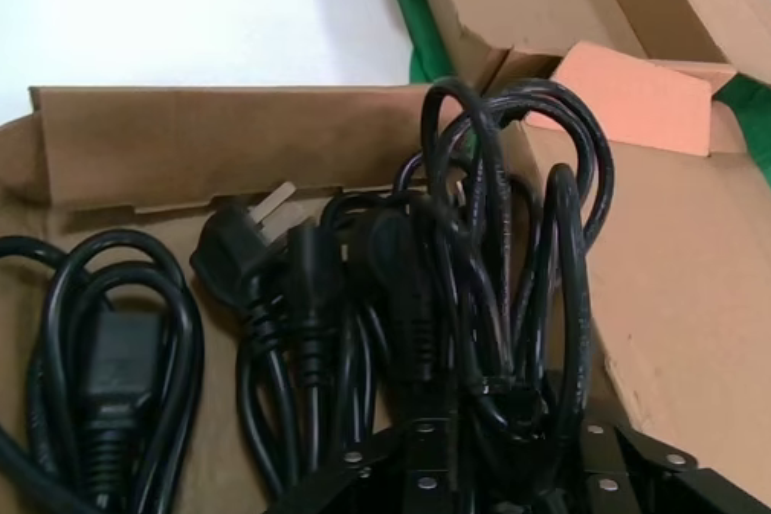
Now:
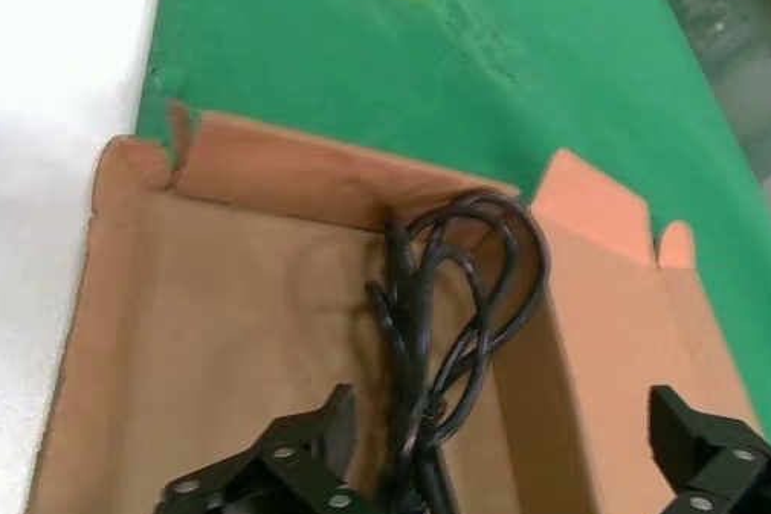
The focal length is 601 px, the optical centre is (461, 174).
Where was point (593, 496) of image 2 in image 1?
out of view
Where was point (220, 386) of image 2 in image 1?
out of view
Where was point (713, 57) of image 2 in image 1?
out of view
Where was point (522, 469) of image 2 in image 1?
[628, 2]
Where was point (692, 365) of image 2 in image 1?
out of view
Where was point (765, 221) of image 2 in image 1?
out of view
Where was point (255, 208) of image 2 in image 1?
out of view
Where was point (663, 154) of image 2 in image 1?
out of view
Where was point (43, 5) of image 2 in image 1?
out of view
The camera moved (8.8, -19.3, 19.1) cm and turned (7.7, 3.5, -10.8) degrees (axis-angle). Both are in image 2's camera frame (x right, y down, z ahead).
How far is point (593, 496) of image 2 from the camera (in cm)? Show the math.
In image 1: out of view, so can't triangulate
Estimated depth ≈ 26.3 cm
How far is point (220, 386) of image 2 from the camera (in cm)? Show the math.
In image 1: out of view, so can't triangulate
Estimated depth ≈ 24.8 cm
